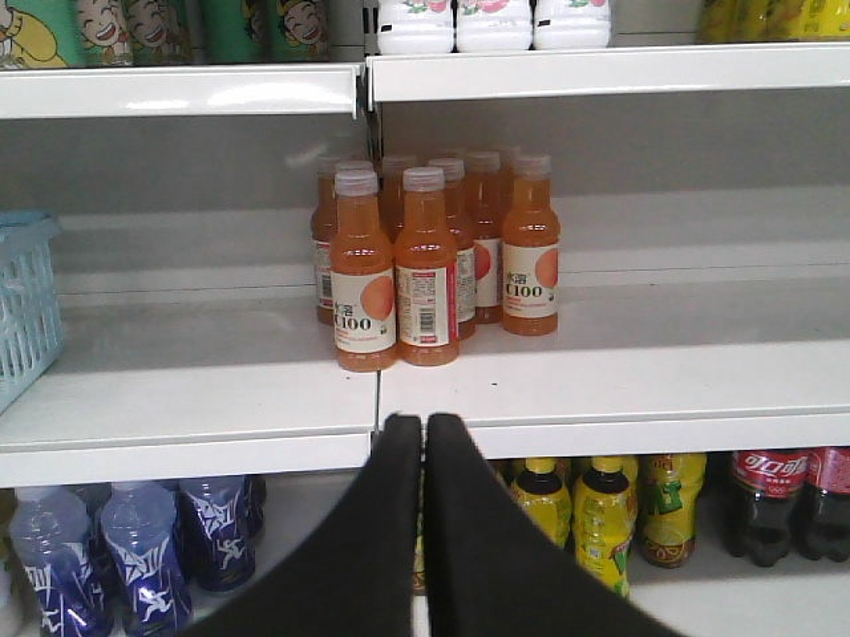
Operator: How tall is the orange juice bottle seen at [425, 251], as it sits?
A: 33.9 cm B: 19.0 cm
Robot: B
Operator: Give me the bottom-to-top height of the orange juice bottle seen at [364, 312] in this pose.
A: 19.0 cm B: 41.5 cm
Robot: A
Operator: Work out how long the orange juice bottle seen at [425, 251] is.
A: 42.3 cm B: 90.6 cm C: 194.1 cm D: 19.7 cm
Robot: D
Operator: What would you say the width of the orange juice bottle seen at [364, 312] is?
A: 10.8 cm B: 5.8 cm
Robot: B
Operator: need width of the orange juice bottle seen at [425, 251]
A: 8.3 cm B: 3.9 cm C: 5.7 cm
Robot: C
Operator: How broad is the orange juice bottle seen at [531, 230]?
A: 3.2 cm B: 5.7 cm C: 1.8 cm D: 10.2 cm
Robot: B
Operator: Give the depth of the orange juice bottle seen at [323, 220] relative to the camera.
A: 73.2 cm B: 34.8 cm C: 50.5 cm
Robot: A
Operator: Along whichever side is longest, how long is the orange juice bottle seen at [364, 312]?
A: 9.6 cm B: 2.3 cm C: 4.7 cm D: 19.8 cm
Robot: D
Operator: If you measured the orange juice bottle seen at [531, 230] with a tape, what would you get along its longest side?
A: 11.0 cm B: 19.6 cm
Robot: B
